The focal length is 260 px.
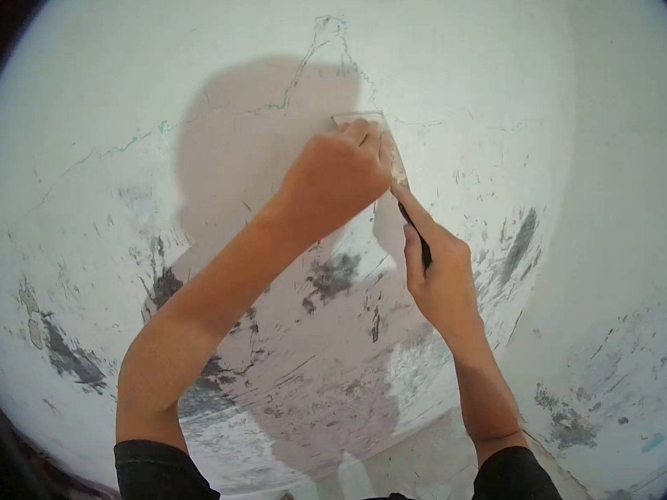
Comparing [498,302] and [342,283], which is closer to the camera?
[342,283]

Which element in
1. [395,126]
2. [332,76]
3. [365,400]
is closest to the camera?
[332,76]

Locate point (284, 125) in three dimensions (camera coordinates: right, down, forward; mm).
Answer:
(-56, -135, 254)

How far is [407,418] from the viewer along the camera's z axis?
871 millimetres

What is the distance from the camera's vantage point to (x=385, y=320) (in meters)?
0.474

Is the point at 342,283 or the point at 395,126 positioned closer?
the point at 395,126

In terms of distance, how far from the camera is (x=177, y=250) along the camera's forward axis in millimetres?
266

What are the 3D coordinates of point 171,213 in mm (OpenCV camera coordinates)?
(-183, -40, 244)

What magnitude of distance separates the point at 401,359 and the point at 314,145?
55.4 cm

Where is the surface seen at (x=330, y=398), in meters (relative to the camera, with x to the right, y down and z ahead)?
(-0.013, 0.355, 0.543)

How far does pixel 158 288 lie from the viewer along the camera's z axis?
0.276 m

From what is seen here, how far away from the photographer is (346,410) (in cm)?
60.5

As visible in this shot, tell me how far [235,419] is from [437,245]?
1.812 feet

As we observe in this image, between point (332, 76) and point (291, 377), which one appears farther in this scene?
point (291, 377)

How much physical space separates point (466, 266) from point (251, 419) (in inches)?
21.70

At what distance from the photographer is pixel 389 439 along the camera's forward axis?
3.082 ft

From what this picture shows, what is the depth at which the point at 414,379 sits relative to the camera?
0.671 m

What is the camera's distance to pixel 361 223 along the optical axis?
1.168 ft

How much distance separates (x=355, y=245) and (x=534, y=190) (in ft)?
1.760

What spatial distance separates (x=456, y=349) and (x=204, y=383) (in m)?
0.413

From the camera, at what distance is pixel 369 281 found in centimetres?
41.1

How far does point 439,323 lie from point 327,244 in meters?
0.179

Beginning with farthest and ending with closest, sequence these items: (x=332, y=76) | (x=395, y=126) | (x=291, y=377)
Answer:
(x=291, y=377) > (x=395, y=126) > (x=332, y=76)
